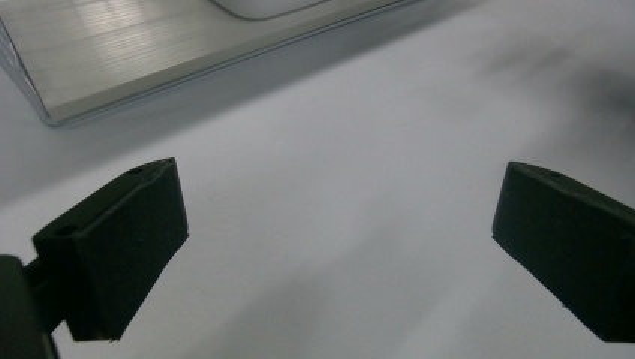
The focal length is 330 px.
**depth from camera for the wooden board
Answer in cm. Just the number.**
21.5

